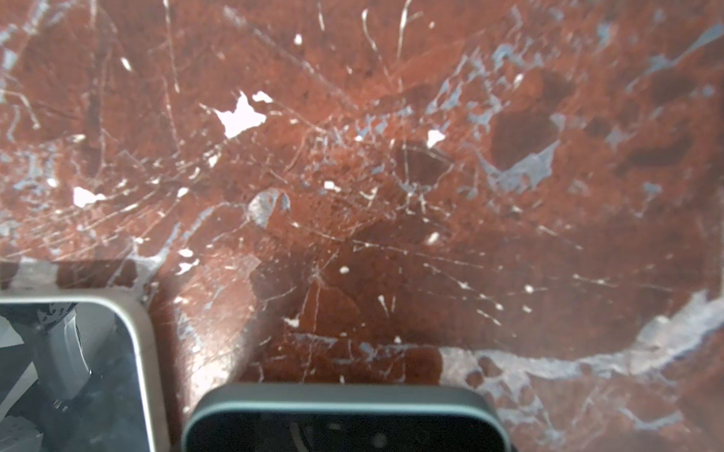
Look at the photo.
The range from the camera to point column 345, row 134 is 0.090 m.
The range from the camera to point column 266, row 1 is 0.087 m.
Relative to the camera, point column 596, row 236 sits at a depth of 0.094 m.
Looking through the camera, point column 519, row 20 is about 0.089 m away.
